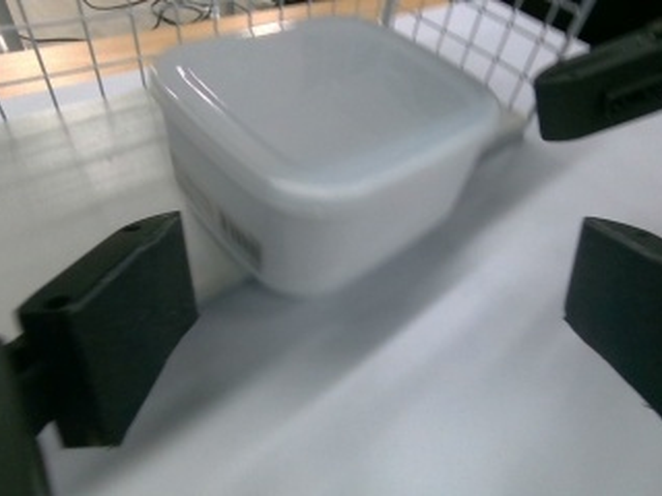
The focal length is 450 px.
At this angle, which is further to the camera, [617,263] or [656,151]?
[656,151]

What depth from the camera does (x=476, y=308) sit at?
216 mm

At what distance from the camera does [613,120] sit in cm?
15.0

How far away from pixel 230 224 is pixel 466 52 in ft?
1.107

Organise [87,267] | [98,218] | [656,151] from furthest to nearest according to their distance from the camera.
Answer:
[656,151] > [98,218] > [87,267]

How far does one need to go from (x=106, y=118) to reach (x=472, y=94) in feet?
0.649

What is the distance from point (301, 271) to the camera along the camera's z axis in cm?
17.3

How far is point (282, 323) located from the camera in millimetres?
198

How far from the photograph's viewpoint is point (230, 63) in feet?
0.626

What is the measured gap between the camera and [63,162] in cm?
22.9

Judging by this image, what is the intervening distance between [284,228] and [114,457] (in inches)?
3.83

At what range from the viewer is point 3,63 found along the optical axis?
299 mm

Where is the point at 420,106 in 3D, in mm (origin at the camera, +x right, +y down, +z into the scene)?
(37, -58, 183)

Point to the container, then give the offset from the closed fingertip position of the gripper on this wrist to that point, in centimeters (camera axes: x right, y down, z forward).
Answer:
[325,135], offset (-1.6, -4.3, 5.1)

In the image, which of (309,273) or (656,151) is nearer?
(309,273)

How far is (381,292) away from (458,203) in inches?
3.44

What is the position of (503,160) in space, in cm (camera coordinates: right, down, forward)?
(12.0, -6.1, 30.5)

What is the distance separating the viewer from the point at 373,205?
156 mm
